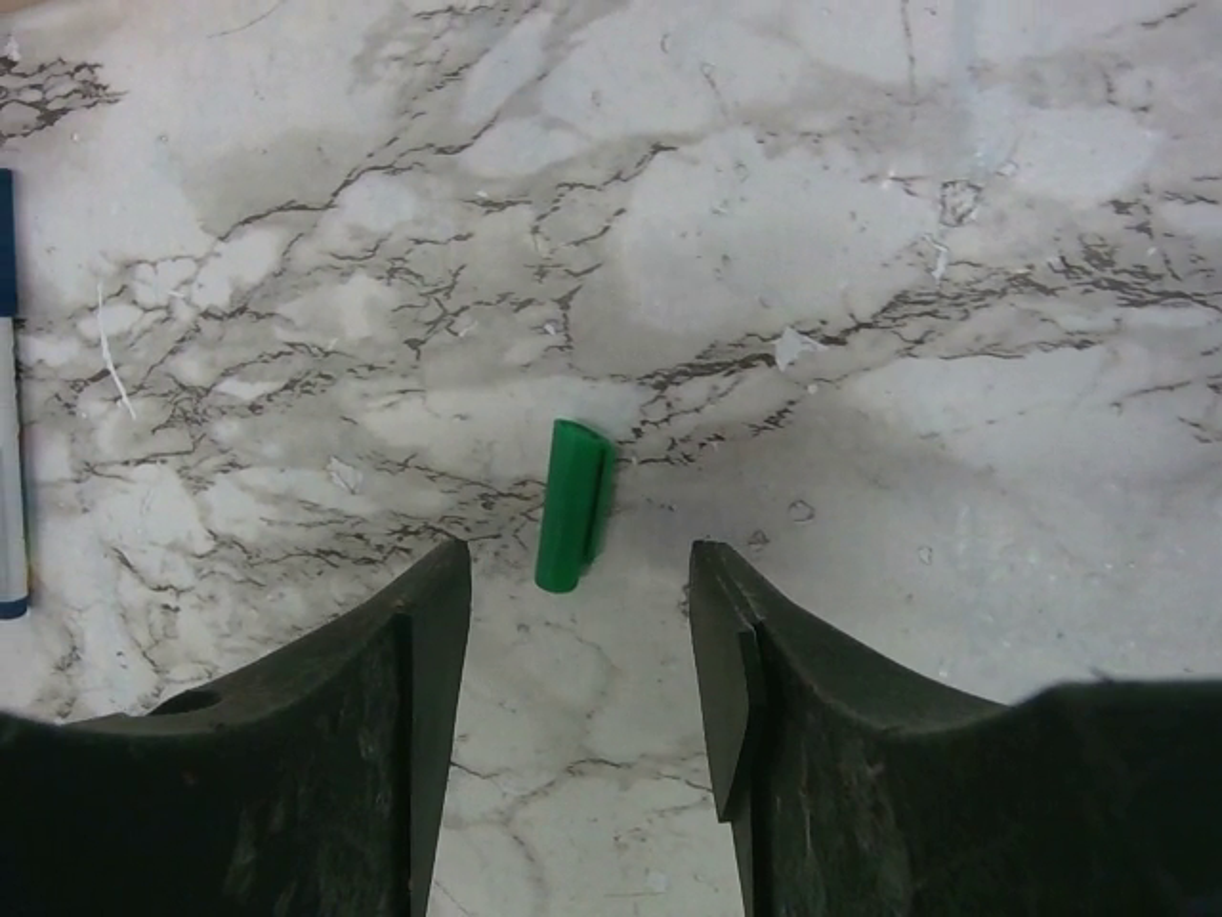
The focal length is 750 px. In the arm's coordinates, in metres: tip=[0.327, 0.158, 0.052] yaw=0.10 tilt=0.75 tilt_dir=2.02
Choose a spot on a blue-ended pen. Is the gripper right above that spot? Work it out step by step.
Blue-ended pen: at (14, 564)
Where the gripper would land: (628, 511)
Error right in the image ≈ -0.204 m
Error up in the image ≈ -0.032 m
Image right, in the arm's axes = (cos(yaw), sin(yaw)) = (cos(0.10), sin(0.10)) = (0.995, 0.100)
Image up, in the arm's axes = (-sin(yaw), cos(yaw)) = (-0.100, 0.995)
Move = error right × image right + error up × image up = -0.204 × (0.995, 0.100) + (-0.032) × (-0.100, 0.995) = (-0.200, -0.052) m
New position = tip + move = (0.327, 0.158) + (-0.200, -0.052) = (0.127, 0.106) m
Length of the move = √((-0.200)² + (-0.052)²) = 0.207 m
Lined up (within 0.02 m)? 0.207 ≥ 0.02, so no
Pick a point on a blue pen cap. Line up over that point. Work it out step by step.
Blue pen cap: at (6, 247)
Where the gripper would land: (628, 511)
Error right in the image ≈ -0.184 m
Error up in the image ≈ 0.067 m
Image right, in the arm's axes = (cos(yaw), sin(yaw)) = (cos(0.10), sin(0.10)) = (0.995, 0.100)
Image up, in the arm's axes = (-sin(yaw), cos(yaw)) = (-0.100, 0.995)
Move = error right × image right + error up × image up = -0.184 × (0.995, 0.100) + 0.067 × (-0.100, 0.995) = (-0.190, 0.048) m
New position = tip + move = (0.327, 0.158) + (-0.190, 0.048) = (0.137, 0.206) m
Length of the move = √((-0.190)² + 0.048²) = 0.196 m
Lined up already (within 0.02 m)? 0.196 ≥ 0.02, so no
